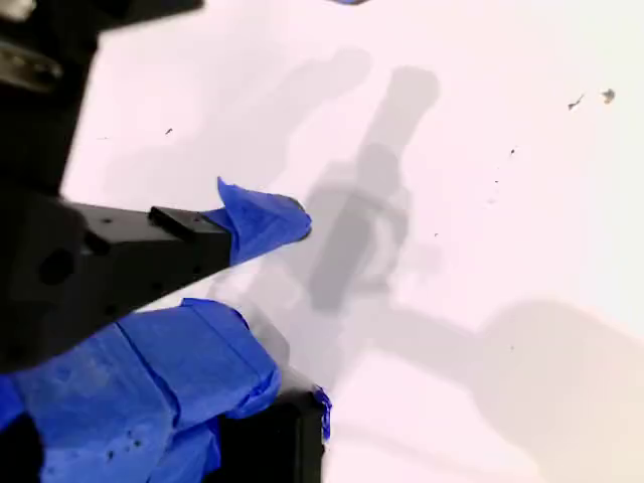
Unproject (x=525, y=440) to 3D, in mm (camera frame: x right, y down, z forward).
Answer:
(54, 52, 105)

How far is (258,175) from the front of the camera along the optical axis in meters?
0.163

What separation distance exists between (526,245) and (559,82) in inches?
1.76

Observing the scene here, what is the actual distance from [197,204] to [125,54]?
115 millimetres

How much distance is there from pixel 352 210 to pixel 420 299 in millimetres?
38

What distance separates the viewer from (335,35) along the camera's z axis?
146 mm

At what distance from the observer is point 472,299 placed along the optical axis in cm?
11.5

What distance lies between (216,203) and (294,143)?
0.046 m

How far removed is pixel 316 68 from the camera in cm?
15.1

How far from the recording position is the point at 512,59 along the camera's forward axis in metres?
0.113

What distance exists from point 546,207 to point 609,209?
0.014 m

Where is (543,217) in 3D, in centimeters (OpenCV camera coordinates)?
(5.9, -0.8, 10.6)

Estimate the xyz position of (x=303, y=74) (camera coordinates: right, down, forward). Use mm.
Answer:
(-8, -67, 154)

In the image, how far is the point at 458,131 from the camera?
12.0cm

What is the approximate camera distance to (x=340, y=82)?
0.145 metres

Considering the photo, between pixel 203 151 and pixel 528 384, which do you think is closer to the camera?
pixel 528 384

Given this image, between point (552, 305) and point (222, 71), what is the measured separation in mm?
159

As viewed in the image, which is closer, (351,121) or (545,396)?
(545,396)

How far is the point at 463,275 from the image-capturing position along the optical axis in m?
0.117

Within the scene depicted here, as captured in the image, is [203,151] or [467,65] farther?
[203,151]

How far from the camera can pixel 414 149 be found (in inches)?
5.03
